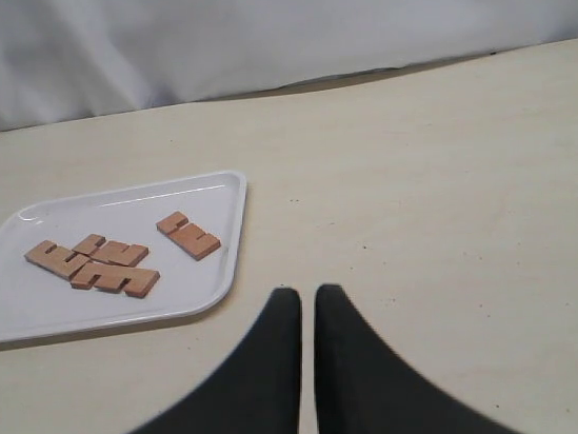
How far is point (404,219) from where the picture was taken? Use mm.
429 millimetres

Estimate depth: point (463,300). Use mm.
349 millimetres

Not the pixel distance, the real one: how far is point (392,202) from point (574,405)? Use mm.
214 millimetres

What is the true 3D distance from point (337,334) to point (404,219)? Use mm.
348 millimetres

